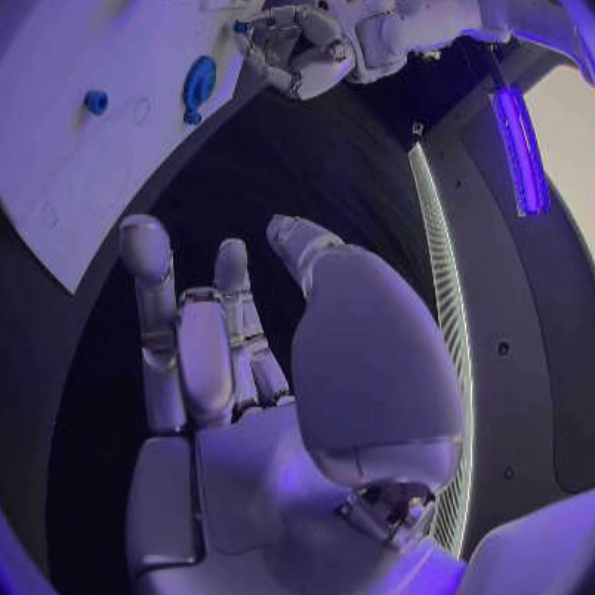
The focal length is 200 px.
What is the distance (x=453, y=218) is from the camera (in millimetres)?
1900

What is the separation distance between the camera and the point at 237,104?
0.410 metres

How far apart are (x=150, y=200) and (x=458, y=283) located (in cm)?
242.7

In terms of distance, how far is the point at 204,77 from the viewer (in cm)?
17.7

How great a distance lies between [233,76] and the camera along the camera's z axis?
0.268 metres

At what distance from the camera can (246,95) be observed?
1.411ft

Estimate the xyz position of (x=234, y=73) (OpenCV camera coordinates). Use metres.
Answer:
(-0.117, -0.332, 0.266)

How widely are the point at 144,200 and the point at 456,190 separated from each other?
295.4 cm

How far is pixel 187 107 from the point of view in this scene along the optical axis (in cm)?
19.3

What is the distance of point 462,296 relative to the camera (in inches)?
63.98

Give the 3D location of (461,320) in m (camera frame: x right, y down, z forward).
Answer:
(1.617, 0.196, 1.577)

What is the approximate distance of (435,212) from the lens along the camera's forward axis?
2.184m

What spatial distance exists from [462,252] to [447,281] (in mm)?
318

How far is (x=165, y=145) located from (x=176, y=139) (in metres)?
0.029

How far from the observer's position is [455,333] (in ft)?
5.252

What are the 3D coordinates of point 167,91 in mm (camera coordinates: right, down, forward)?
(-145, -182, 146)
